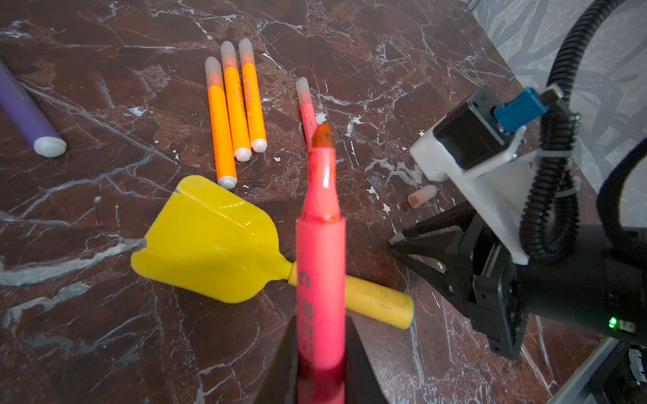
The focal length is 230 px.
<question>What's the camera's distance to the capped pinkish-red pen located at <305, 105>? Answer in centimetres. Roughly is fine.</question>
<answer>25cm</answer>
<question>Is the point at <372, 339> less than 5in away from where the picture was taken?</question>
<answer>No</answer>
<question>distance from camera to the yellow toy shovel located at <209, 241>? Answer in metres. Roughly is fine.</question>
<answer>0.17m</answer>
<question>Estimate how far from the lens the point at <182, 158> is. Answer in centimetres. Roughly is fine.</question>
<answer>19cm</answer>
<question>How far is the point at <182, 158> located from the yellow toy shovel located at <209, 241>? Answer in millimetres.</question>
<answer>78mm</answer>
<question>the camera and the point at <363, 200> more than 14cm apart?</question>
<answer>Yes</answer>
